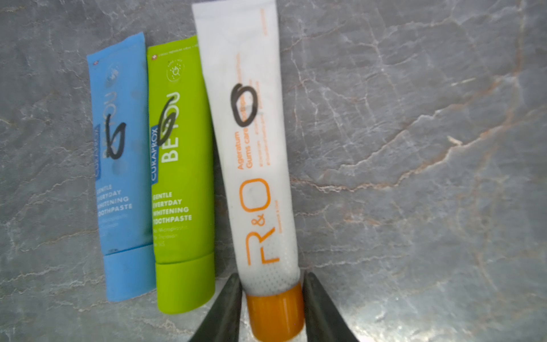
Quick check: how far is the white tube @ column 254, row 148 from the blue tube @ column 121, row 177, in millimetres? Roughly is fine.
roughly 79 millimeters

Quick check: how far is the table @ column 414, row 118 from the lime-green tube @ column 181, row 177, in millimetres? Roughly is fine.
roughly 131 millimeters

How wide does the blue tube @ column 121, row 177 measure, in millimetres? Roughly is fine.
roughly 32 millimeters

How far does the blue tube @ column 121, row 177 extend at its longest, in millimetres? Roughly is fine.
roughly 150 millimeters

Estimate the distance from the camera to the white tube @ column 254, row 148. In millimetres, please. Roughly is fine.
roughly 88 millimeters

